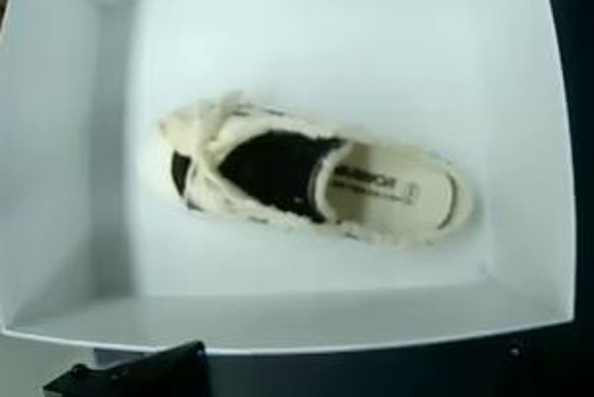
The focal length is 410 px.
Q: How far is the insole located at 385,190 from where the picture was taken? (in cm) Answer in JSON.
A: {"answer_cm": 31.8}
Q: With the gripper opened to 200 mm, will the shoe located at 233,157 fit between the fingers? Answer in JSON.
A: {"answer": true}
